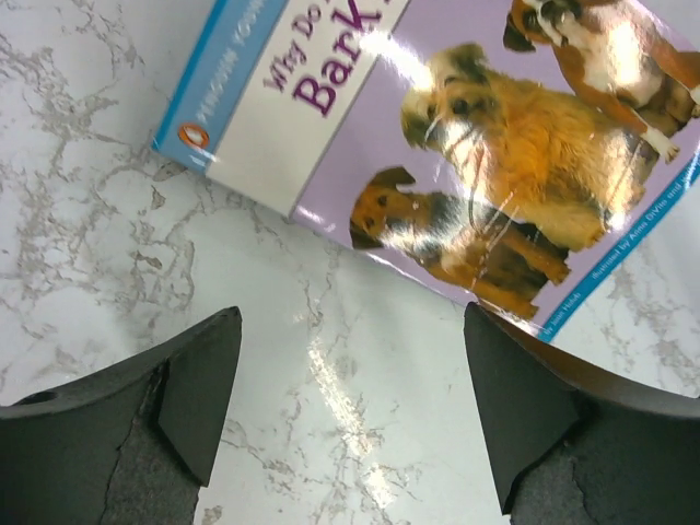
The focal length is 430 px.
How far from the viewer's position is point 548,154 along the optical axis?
0.193 m

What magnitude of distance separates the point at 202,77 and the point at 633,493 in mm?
179

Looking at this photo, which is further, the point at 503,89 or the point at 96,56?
the point at 96,56

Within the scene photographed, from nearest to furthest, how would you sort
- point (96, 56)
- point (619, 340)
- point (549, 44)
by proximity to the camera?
point (549, 44), point (96, 56), point (619, 340)

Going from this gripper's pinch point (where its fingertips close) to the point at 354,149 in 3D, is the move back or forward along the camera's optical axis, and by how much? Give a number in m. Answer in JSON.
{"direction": "forward", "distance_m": 0.033}

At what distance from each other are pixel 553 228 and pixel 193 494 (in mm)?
186

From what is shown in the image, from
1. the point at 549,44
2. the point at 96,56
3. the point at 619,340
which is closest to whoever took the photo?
the point at 549,44

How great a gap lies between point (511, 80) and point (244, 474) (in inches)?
8.49

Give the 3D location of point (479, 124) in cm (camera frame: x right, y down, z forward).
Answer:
(5.3, -6.1, 18.5)

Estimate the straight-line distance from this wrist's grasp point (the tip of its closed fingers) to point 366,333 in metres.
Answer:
0.092

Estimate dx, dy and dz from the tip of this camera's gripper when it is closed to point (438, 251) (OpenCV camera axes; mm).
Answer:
(41, -25, 56)

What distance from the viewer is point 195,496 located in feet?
0.354

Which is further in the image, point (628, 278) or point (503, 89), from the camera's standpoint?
point (628, 278)

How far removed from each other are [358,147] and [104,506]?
0.491ft

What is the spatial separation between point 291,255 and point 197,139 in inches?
3.08

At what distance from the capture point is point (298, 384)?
0.721 ft

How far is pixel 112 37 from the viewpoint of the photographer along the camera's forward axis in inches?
8.22

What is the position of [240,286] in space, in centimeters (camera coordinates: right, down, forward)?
(-5.9, 1.1, 21.6)

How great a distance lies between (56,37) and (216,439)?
20.1cm

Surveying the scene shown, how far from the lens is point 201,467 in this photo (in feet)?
0.364

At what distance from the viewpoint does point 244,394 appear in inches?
8.22

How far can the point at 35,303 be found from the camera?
0.595 feet

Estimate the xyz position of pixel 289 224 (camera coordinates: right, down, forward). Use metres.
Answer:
(-0.036, -0.021, 0.230)

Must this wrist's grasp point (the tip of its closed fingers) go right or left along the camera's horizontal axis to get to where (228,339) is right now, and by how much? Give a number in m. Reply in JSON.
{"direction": "left", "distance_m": 0.038}

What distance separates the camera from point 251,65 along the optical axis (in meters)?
0.166

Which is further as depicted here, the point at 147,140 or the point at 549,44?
the point at 147,140

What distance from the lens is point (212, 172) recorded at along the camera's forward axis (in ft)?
0.583
